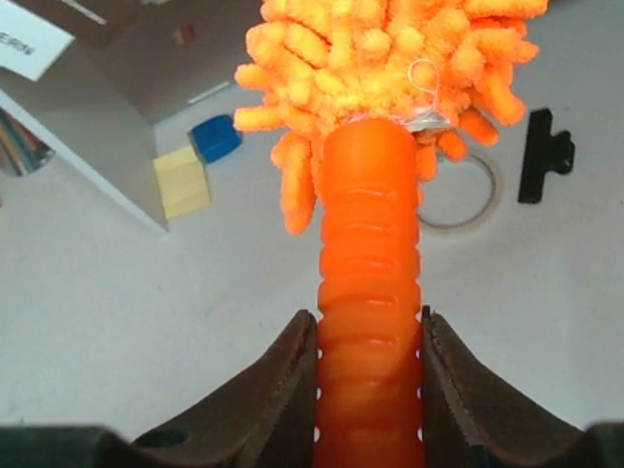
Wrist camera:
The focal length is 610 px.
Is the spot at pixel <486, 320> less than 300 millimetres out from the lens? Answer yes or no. no
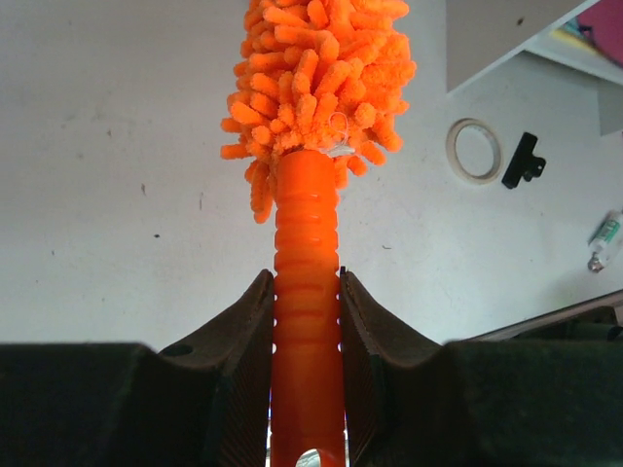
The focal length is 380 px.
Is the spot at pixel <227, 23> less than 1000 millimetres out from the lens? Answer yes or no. yes
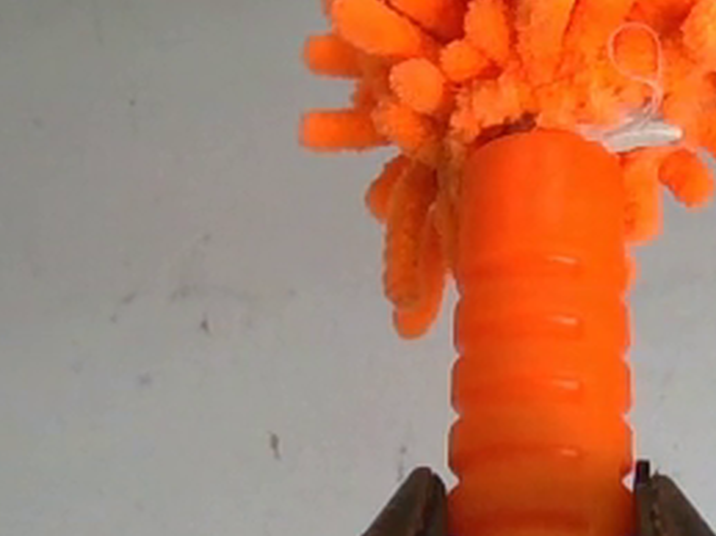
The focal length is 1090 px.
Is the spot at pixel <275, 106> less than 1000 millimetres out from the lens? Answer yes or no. yes
